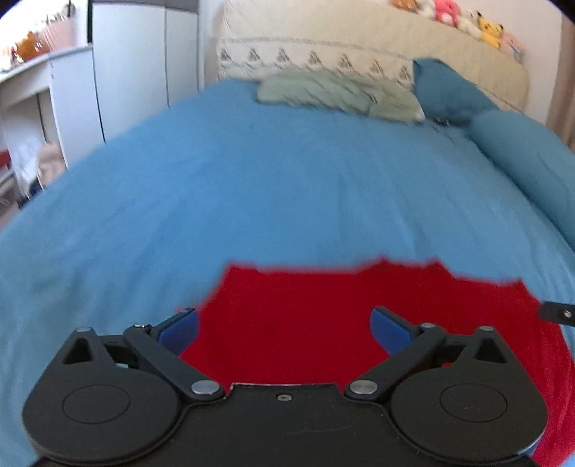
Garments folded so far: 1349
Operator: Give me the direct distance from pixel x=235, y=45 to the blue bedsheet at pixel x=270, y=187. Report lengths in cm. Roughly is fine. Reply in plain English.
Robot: I get 115 cm.
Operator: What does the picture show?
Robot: A black gripper is held over a red cloth item on a bed with a blue sheet, with pillows and plush toys at the far end.
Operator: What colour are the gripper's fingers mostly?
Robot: They are mostly black.
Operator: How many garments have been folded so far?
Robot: 1349 garments
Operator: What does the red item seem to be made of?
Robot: It seems to be made of soft fabric.
